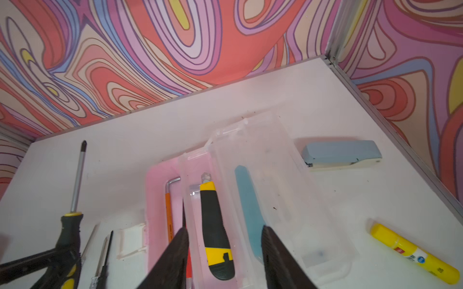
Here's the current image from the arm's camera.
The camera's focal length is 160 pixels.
The orange hex key at column 169, row 220 is the destination. Which way should the glue stick at column 410, row 252 be pushed: left or right?
=> left
Look at the utility knife at column 215, row 225: is the glue stick at column 410, row 252 to its left or its right in the photo?
=> right
In this image, which way should the gripper move vertically to get farther from the glue stick at column 410, row 252? Answer up or down.
=> up
